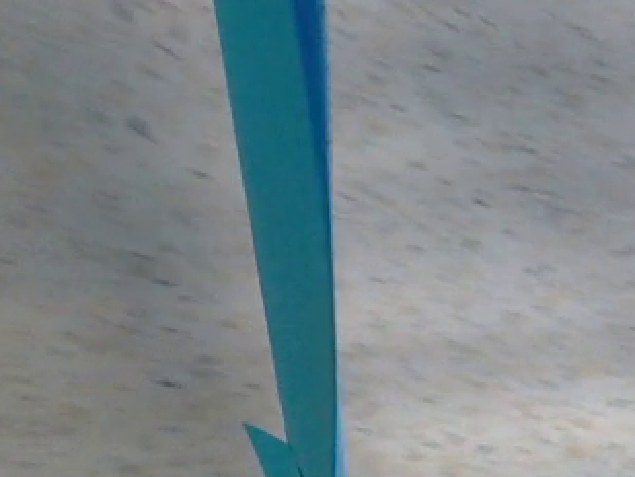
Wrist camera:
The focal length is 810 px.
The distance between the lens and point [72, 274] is 207 millimeters.
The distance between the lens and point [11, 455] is 199 millimeters.
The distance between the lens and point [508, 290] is 236 millimeters.
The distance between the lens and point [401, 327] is 227 millimeters.
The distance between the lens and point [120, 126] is 215 millimeters.
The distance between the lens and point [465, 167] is 237 millimeters.
